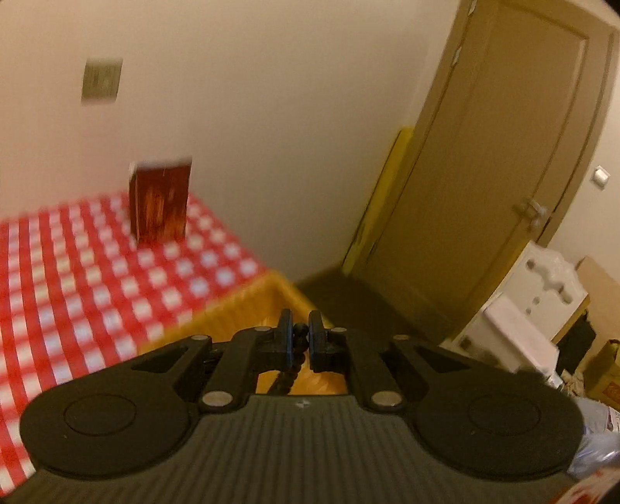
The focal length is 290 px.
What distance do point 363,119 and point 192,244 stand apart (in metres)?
0.930

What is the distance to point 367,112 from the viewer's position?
1126mm

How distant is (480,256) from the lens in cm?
130.3

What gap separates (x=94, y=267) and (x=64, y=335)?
0.492 ft

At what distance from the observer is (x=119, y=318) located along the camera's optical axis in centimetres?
36.1

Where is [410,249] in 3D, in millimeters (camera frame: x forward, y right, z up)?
(1595, 621, -16)

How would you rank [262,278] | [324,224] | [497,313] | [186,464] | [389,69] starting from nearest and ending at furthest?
[186,464] < [262,278] < [497,313] < [389,69] < [324,224]

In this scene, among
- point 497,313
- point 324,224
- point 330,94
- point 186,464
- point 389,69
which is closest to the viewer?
point 186,464

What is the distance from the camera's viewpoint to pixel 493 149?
3.696ft

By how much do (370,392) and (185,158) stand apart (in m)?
0.765

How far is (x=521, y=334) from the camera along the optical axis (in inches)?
25.96

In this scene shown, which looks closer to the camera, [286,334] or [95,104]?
[286,334]

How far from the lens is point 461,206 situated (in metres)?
1.321

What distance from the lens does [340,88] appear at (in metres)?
0.931

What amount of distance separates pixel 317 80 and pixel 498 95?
3.080 feet

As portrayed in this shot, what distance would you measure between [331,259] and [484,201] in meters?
0.953

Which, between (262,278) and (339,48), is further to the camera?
(339,48)

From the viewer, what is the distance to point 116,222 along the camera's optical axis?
520mm

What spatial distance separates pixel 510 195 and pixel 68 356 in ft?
5.321

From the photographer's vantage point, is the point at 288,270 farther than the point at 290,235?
Yes

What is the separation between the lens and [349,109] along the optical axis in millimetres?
1039

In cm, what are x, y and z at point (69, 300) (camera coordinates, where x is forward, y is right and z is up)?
(34.1, -36.7, -8.5)

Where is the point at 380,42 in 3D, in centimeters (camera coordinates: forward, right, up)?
(89.5, 30.6, 79.9)
